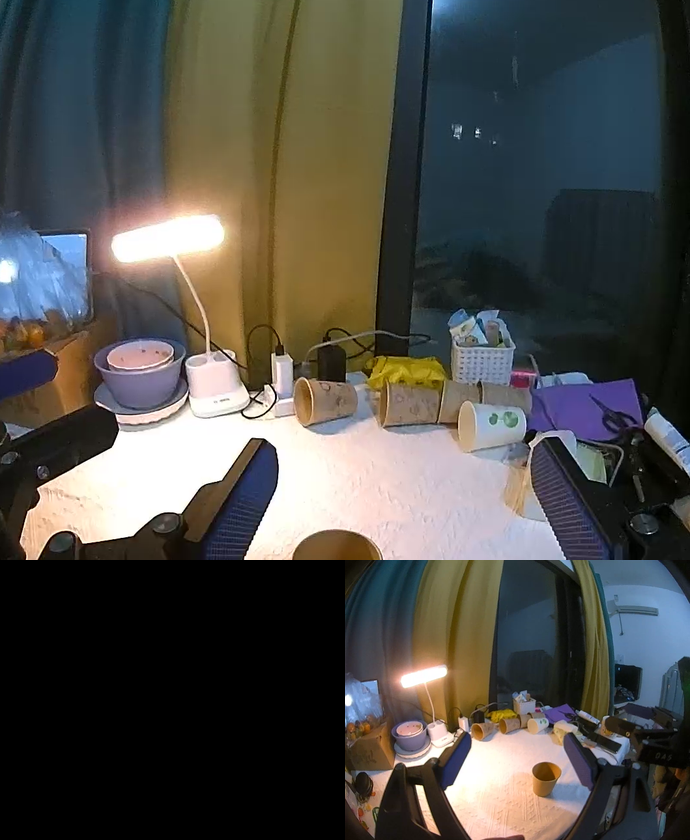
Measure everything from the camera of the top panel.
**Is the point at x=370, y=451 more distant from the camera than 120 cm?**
no

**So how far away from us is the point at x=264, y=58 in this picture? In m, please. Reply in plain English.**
From the viewpoint of this photo, the point at x=264, y=58 is 0.566 m away.

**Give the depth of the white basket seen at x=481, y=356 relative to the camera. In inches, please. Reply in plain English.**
The camera is separated from the white basket seen at x=481, y=356 by 23.8 in.

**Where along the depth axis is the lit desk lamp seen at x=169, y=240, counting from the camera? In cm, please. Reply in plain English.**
Relative to the camera, the lit desk lamp seen at x=169, y=240 sits at a depth of 48.6 cm.

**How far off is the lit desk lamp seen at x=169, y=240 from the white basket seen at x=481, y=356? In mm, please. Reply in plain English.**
The 3D distance between the white basket seen at x=481, y=356 and the lit desk lamp seen at x=169, y=240 comes to 495 mm.

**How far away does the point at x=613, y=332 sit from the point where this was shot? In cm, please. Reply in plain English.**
The camera sees the point at x=613, y=332 at a depth of 89.0 cm.

